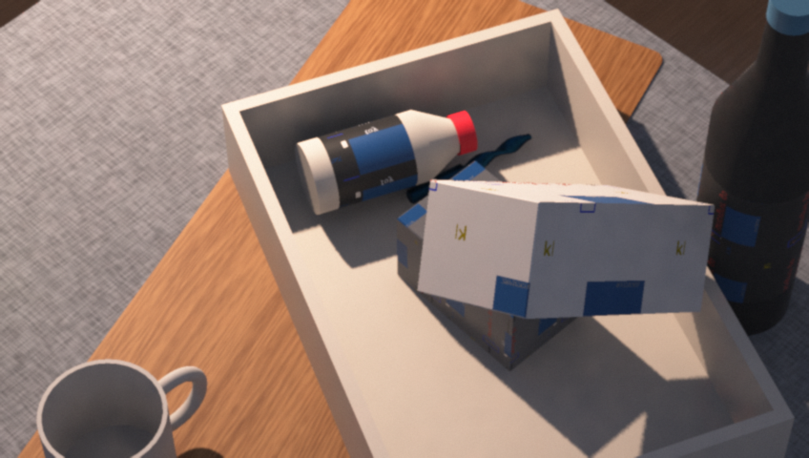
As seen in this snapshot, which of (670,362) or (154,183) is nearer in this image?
(670,362)

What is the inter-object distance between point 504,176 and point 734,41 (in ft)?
4.499

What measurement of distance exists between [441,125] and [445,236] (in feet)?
0.788

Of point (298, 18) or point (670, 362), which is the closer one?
point (670, 362)

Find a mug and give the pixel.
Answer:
[114, 411]

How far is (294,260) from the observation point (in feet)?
4.723

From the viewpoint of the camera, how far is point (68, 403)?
1.401 m

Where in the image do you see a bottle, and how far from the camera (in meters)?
[761,173], 1.351 meters

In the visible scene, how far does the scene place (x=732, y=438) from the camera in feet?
4.440

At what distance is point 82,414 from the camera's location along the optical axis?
1422 mm

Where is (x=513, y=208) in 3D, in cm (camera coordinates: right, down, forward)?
(6.5, -1.2, 127.6)

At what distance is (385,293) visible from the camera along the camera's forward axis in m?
1.511

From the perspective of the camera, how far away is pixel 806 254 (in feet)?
5.040

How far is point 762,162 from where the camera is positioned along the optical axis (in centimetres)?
134.5

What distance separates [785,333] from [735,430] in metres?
0.159

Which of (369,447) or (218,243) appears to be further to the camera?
(218,243)

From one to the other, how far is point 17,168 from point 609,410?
47.7cm

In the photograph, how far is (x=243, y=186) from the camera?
153.5 cm

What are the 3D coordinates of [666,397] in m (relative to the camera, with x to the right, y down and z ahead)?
(0.178, 0.115, 1.457)
